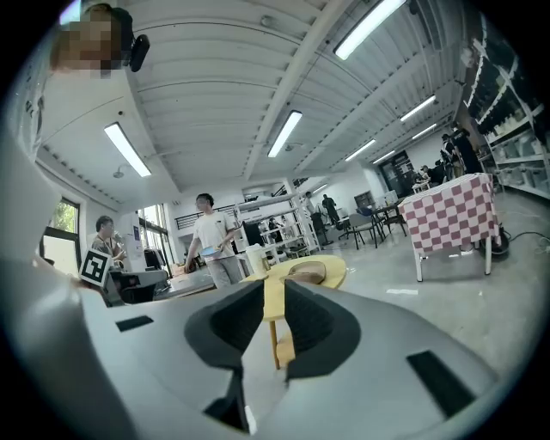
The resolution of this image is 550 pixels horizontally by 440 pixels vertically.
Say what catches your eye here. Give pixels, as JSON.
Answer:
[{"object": "brown glasses case", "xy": [312, 271]}]

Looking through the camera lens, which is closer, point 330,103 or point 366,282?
point 366,282

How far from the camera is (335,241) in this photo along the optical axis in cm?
385.2

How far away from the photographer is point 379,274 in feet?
4.225

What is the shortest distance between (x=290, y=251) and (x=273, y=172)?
261.8 centimetres

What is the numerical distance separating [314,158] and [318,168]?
37.91 inches

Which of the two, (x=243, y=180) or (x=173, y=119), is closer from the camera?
(x=173, y=119)

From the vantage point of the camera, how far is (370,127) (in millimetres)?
2881

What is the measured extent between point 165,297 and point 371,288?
13.004 ft

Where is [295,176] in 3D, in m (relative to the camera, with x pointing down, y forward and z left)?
(-1.495, 4.472, -0.726)

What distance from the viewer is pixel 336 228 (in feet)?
12.220

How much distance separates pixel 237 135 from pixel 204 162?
1026 mm

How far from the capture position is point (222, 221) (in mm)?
1566

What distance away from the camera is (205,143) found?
207.9 cm

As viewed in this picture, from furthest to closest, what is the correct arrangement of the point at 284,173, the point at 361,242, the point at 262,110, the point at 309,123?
the point at 284,173
the point at 361,242
the point at 309,123
the point at 262,110

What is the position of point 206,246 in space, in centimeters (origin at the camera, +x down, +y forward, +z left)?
(33.8, 146.5, 83.1)

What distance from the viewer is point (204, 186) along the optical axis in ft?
11.010

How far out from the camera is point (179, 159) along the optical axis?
7.045 feet
